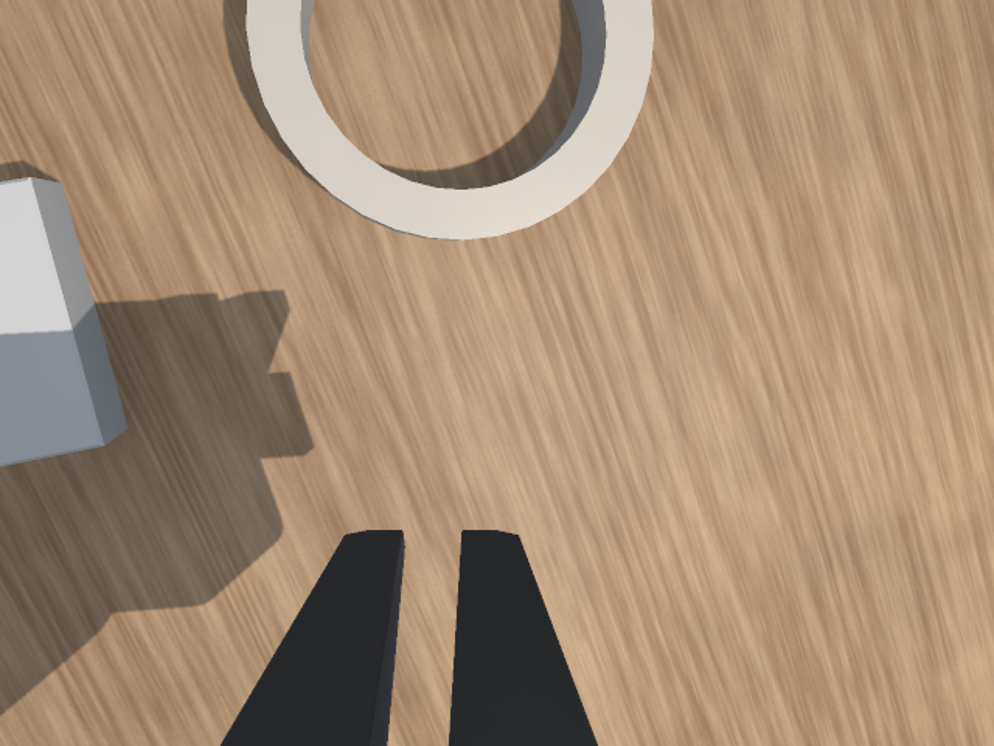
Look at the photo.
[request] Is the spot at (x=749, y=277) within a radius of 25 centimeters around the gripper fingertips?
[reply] Yes
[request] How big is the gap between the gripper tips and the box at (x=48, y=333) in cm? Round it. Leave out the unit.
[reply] 13
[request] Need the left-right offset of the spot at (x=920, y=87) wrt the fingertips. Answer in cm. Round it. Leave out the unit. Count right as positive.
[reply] 14
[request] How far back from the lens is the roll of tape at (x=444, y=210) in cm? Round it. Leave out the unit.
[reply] 20
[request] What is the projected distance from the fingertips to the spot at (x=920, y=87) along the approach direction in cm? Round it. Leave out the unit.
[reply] 17
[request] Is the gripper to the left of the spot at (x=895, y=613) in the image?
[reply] Yes
